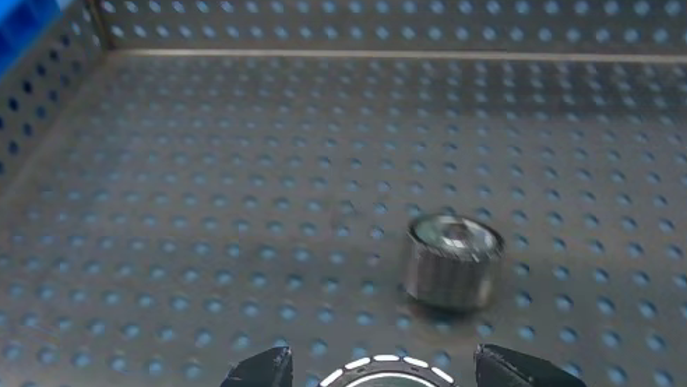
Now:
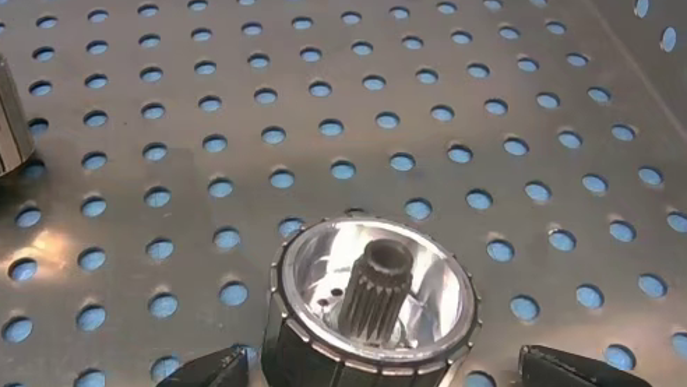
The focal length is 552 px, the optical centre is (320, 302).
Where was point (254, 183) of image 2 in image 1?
[632, 341]
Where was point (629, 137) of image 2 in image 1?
out of view
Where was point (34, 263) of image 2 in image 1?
hidden
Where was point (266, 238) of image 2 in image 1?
[640, 381]
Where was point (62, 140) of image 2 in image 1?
[501, 280]
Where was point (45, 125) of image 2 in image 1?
hidden
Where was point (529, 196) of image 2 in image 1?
out of view
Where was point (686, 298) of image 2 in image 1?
out of view
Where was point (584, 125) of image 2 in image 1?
out of view
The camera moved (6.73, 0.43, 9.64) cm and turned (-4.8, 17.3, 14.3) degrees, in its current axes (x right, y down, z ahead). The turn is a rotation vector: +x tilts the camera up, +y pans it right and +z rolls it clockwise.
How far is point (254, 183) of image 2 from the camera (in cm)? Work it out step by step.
Match in image 1: (632, 341)
Lens distortion: small
Without the rotation = (632, 341) rotated by (4.8, -17.3, -14.3) degrees = (436, 243)
Disparity in x = 436 - 254 = 182 px
Pixels from centre = 436 - 320 = 116 px
Depth = (focal length * move right - pixels from centre * move ahead) / disparity = (552 * 6.73 - 116 * 9.64) / 182 = (3714.96 - 1118.24) / 182 = 2596.72 / 182 = 14.3 cm
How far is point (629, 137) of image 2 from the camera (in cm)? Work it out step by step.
Match in image 1: out of view, so can't triangulate
Depth by eye ~ 15.0 cm
